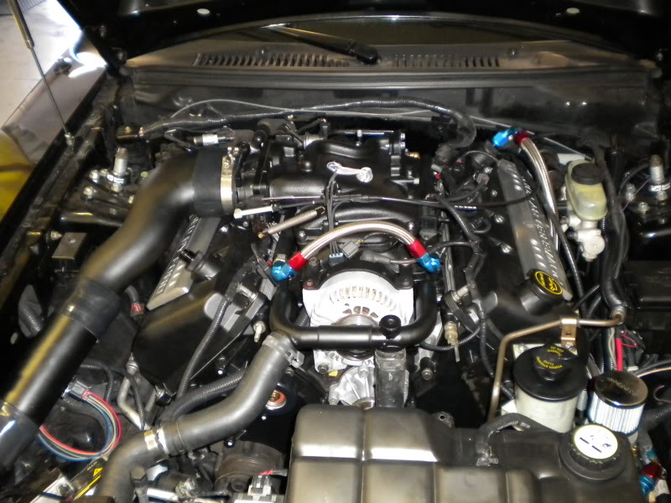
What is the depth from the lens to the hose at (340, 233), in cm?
109.6
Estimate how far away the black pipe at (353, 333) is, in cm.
98.5
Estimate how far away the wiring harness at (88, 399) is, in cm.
101.5
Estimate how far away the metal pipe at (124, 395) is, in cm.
98.0
